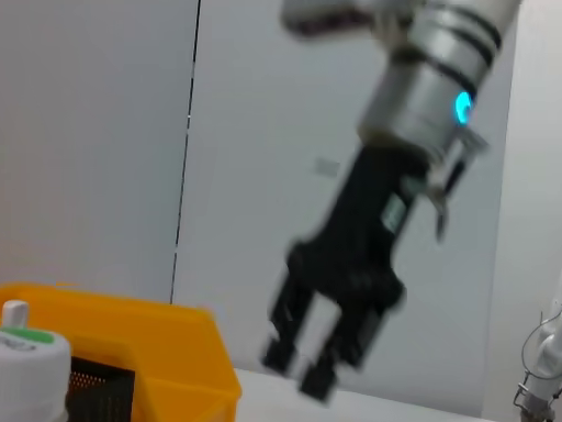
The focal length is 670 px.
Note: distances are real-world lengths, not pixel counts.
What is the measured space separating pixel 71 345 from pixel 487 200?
510 mm

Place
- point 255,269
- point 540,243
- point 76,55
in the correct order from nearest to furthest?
point 76,55 → point 255,269 → point 540,243

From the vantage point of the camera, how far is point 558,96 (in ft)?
7.90

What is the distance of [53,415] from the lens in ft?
0.54

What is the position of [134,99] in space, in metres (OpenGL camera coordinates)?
(-0.169, 0.129, -0.765)

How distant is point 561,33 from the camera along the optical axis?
2405mm

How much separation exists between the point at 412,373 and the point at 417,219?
175 millimetres

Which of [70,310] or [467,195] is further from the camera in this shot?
[467,195]

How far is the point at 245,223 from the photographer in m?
0.84

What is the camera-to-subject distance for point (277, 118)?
0.84m

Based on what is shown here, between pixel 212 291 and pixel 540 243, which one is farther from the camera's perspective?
pixel 540 243

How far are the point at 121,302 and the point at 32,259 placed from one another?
5.19 inches

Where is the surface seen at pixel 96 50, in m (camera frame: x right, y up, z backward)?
(-0.193, 0.168, -0.693)

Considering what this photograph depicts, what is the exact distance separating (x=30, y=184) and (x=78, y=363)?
268mm

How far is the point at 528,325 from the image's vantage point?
242.3cm

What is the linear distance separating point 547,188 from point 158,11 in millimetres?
1957

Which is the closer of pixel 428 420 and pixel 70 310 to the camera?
pixel 70 310

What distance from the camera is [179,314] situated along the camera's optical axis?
0.53 meters

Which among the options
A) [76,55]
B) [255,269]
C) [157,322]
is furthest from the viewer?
[255,269]

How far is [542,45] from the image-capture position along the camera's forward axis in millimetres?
2424

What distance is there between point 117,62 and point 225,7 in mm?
200

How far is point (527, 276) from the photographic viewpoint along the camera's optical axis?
242.7 centimetres

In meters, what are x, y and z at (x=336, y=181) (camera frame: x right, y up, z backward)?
(0.067, 0.035, -0.808)
